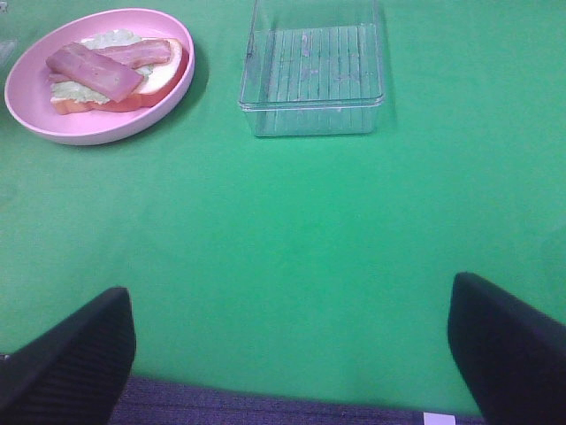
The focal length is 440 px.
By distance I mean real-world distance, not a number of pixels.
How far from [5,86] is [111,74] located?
116 millimetres

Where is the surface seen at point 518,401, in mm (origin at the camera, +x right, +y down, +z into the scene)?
(48, 41, 90)

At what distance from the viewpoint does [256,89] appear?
1.501 feet

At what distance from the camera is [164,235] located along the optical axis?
1.280ft

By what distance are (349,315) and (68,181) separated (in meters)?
0.298

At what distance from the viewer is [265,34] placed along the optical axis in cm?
53.1

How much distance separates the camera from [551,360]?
0.259ft

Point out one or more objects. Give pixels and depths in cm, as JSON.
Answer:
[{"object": "plate", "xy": [35, 110], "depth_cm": 48.4}, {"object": "sandwich", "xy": [107, 76], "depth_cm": 47.3}]

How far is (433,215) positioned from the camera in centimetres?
37.1

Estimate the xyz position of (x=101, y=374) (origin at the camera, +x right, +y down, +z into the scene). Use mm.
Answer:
(-41, 40, 100)

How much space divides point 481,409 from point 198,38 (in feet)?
1.706

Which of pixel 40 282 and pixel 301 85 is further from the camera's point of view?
pixel 301 85

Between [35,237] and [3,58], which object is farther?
[3,58]

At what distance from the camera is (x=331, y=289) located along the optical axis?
0.345m

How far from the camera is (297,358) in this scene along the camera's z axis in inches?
12.58

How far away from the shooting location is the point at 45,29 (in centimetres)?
58.7

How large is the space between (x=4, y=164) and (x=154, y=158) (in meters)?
0.158
